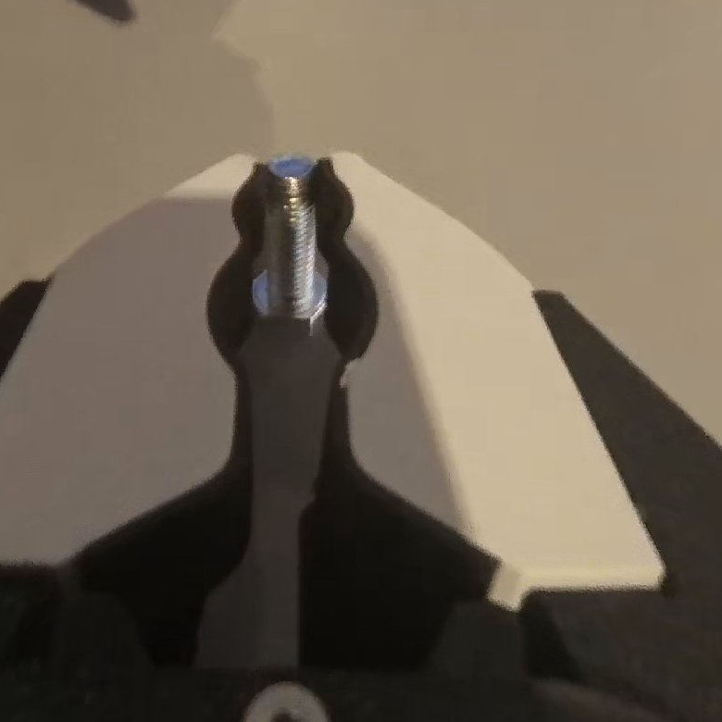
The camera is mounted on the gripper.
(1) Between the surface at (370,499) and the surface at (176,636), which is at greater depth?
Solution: the surface at (176,636)
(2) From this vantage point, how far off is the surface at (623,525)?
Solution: 2.9 inches
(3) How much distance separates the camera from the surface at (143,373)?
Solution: 3.2 inches
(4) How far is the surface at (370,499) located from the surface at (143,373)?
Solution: 1.1 inches
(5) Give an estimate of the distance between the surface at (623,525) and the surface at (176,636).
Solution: 4.0 inches
